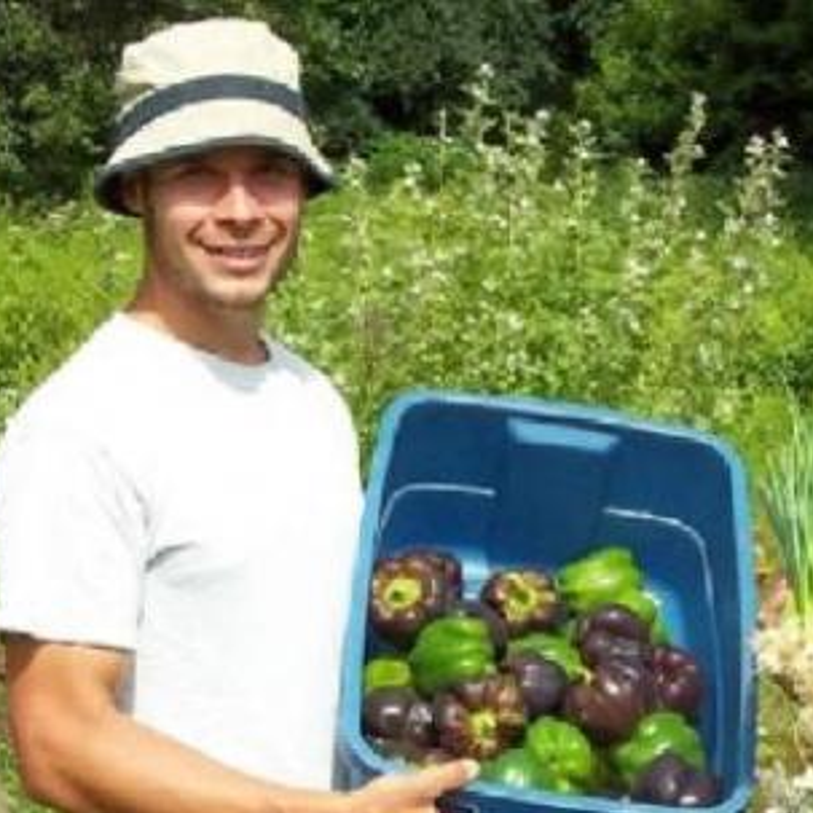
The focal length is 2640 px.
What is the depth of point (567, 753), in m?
2.510
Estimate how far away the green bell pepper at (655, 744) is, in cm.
253.5
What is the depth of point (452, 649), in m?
2.574
